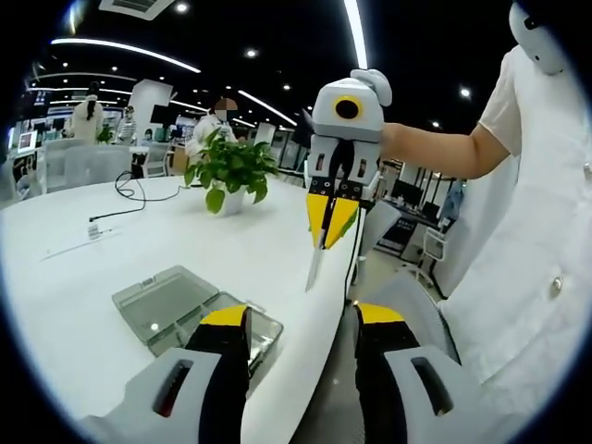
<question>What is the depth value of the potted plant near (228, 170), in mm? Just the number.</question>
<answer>625</answer>
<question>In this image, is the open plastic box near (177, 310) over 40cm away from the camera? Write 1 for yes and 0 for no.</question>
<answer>0</answer>
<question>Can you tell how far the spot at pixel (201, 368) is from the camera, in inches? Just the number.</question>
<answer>2</answer>
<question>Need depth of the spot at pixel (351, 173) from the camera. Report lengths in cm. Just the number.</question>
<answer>19</answer>
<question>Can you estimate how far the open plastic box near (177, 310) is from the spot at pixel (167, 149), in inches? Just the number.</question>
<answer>125</answer>
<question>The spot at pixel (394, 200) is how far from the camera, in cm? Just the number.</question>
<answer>297</answer>
